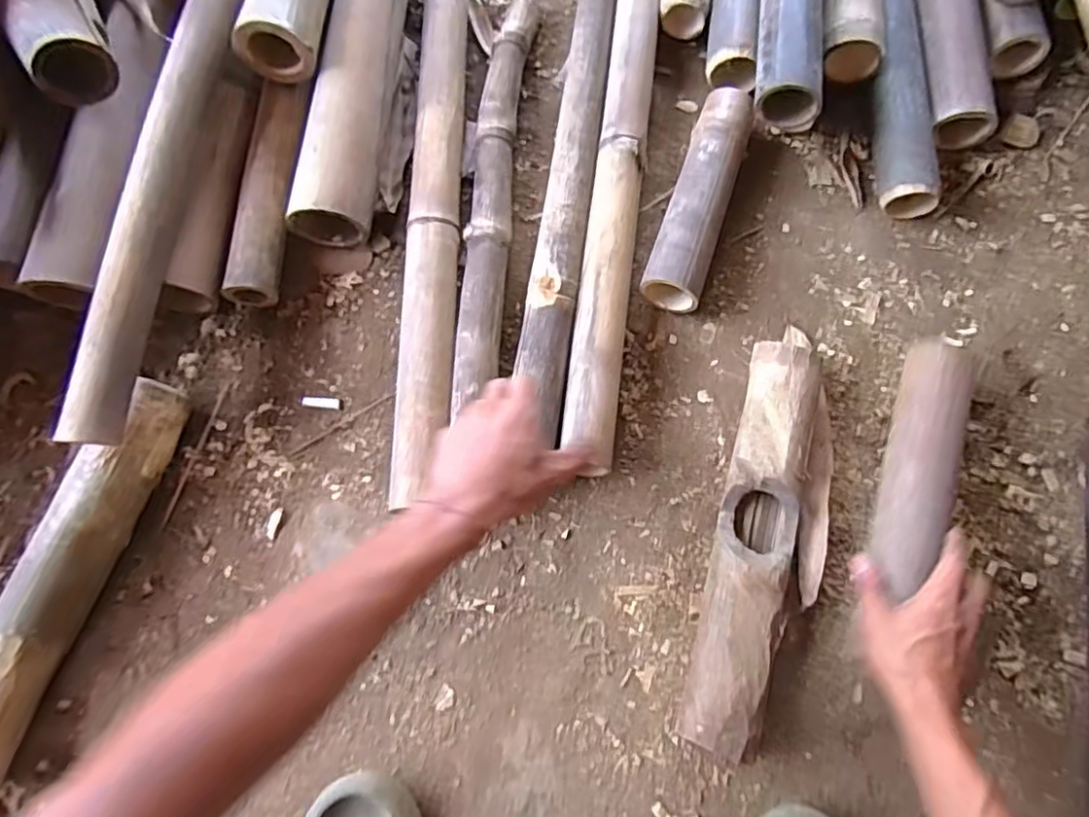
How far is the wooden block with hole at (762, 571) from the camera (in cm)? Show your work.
Endpoints: (807, 338), (723, 764)
Real size ≈ 41.3 cm
Size in pixels = √((807 − 723)² + (764 − 338)²) = 434 px
Focal length ≈ 630 px
Depth = focal length × real size / size in pixels = 630 × 41.3 / 434 = 60.0 cm
